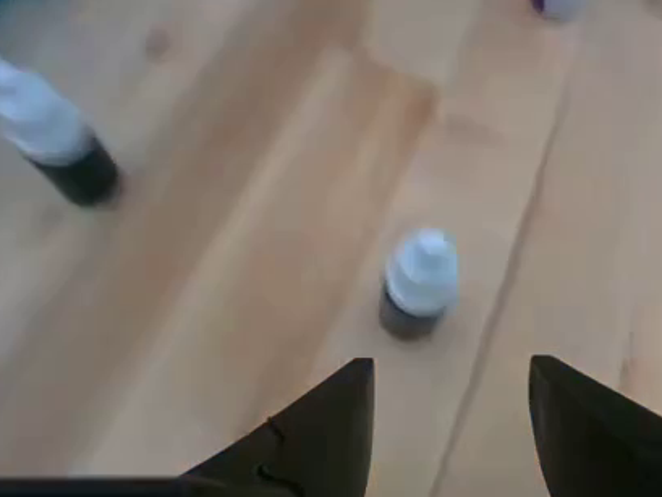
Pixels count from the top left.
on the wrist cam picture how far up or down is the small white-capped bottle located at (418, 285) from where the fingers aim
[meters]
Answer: 0.011 metres up
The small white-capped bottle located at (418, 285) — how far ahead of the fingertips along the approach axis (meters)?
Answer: 0.029 metres
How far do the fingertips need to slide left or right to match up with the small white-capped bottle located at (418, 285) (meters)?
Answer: 0.008 metres to the left
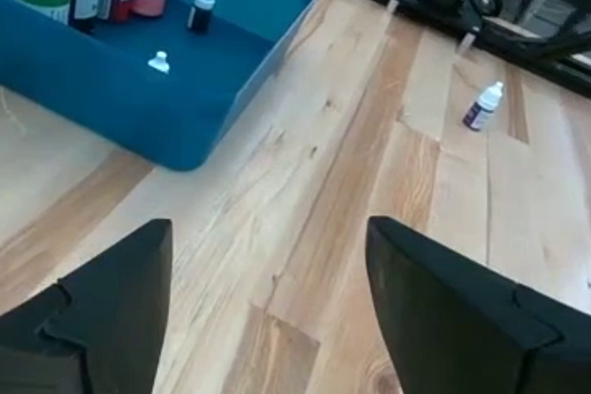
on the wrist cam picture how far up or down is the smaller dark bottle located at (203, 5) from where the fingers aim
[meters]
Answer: 0.019 metres up
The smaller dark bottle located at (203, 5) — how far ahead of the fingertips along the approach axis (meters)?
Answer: 0.392 metres
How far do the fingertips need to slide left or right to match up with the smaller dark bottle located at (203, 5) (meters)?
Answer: 0.032 metres to the left
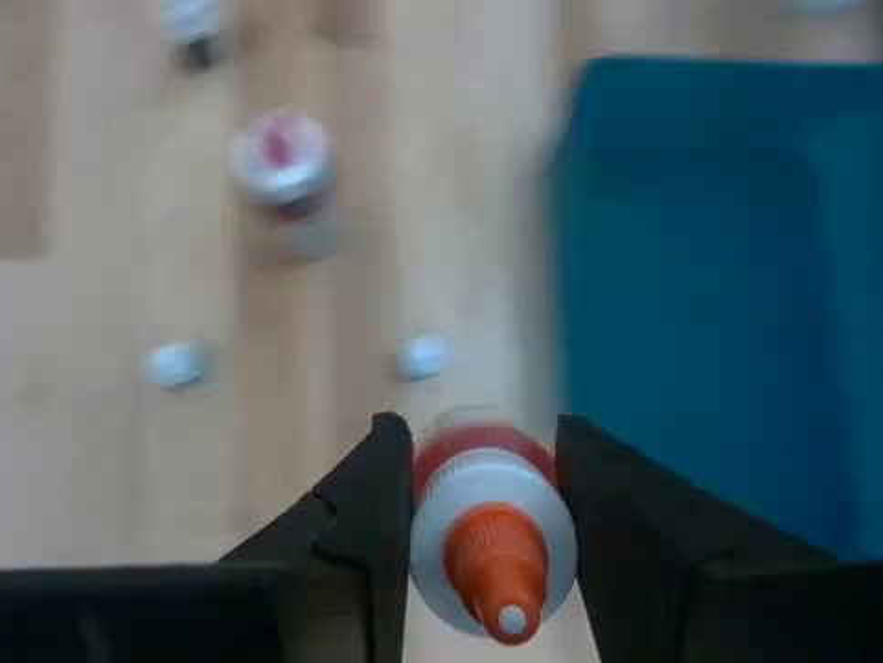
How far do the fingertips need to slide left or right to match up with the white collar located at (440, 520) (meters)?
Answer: 0.008 metres to the left
